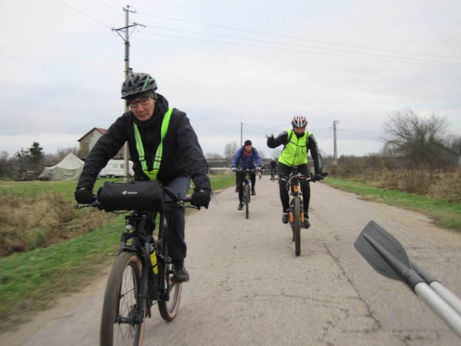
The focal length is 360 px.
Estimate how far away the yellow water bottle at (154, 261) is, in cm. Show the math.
Edge pixels: (151, 246), (155, 275)
True size ~ 21.9 cm
Apparent size = sqrt((155 - 151)**2 + (275 - 246)**2) = 29 px
Depth = focal length * true size / apparent size = 360 * 21.9 / 29 = 271.9 cm
